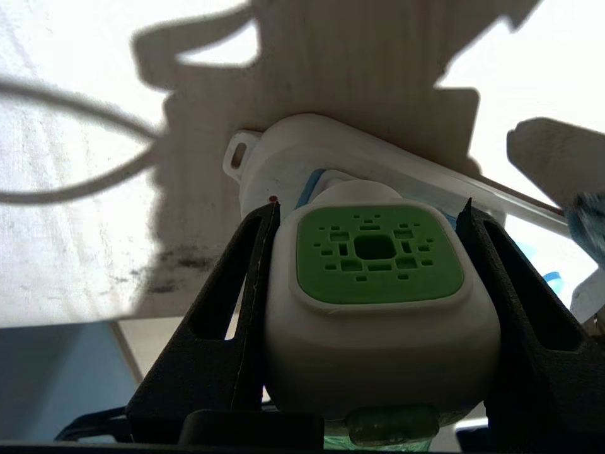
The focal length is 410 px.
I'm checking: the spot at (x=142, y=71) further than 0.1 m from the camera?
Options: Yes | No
Yes
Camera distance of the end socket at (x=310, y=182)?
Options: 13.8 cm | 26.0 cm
13.8 cm
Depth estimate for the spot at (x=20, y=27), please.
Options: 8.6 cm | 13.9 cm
13.9 cm
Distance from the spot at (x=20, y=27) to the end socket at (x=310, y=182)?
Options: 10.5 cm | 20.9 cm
10.5 cm
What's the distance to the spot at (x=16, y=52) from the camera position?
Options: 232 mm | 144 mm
144 mm
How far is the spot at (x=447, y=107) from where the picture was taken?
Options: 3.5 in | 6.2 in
6.2 in
